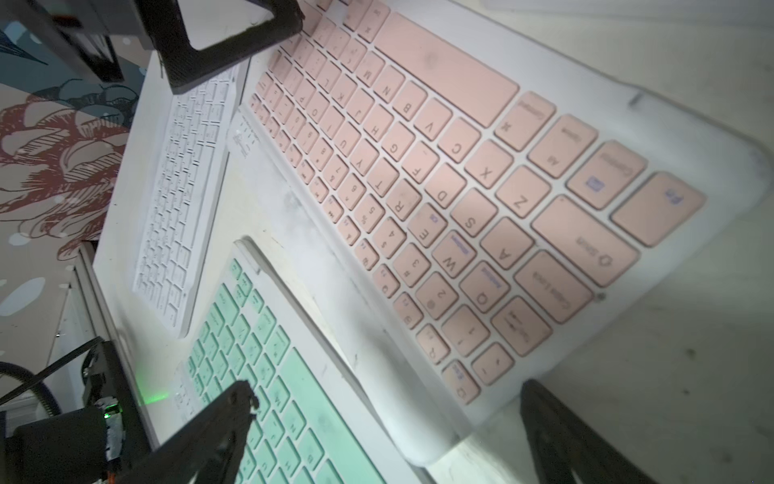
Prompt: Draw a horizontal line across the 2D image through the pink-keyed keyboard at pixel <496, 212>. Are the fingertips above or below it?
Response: Below

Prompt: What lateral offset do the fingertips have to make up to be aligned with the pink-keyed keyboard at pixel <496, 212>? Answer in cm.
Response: Right by 4.4cm

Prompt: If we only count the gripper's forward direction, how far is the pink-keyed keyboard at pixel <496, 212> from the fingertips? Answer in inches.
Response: 1.6in

